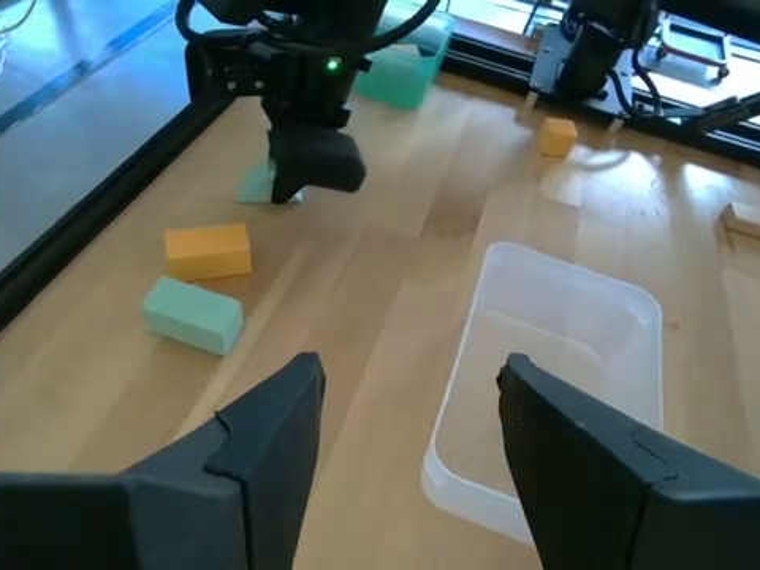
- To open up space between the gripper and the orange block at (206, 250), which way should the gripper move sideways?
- right
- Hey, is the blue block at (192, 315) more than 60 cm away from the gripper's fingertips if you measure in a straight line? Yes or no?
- no
